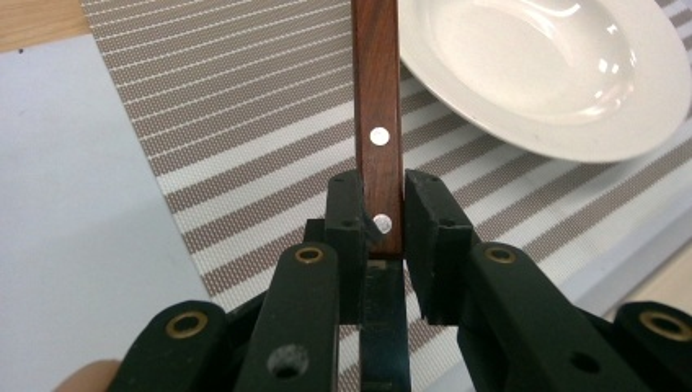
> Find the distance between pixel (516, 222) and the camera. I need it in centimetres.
Looks like 20.1 centimetres.
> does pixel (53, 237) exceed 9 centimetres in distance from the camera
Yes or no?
yes
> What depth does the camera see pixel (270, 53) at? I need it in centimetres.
It's 22.4 centimetres away.
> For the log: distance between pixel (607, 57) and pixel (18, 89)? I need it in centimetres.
36.5 centimetres or so.
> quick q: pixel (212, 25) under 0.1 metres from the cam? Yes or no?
no
